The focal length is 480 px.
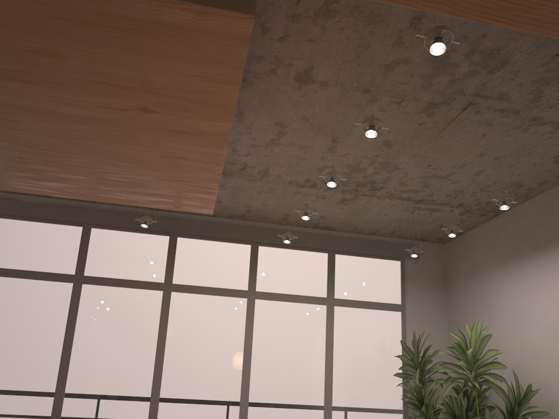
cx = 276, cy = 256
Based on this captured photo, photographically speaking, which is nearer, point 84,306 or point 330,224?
point 84,306

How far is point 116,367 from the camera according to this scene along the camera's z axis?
546 cm

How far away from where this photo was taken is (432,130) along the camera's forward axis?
3859mm

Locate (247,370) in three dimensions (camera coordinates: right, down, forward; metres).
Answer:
(-0.35, 1.36, 5.72)

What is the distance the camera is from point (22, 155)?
2921 mm

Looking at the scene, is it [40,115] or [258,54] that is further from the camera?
[258,54]

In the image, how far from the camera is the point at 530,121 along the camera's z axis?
3655 mm

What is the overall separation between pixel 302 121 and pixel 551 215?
2.74 m

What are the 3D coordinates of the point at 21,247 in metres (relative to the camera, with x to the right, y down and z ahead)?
(-2.95, -0.10, 5.58)

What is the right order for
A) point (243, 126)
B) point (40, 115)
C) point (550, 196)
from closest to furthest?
1. point (40, 115)
2. point (243, 126)
3. point (550, 196)

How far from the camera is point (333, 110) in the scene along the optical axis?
12.0 ft

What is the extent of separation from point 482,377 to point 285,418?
2.29 meters

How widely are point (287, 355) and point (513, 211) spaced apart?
3.06 metres

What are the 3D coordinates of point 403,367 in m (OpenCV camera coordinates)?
(1.55, 1.35, 5.87)

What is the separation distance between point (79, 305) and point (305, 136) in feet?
10.9

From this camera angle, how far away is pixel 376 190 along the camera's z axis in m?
5.06

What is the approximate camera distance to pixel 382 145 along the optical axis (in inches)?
163

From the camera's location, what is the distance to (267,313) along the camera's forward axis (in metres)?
5.95

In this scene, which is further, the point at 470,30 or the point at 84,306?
the point at 84,306

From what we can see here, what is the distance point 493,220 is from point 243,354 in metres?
3.35

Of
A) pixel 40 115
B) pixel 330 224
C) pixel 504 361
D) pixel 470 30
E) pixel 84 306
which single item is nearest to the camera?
pixel 40 115

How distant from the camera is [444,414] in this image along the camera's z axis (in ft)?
15.4

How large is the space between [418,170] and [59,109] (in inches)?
128
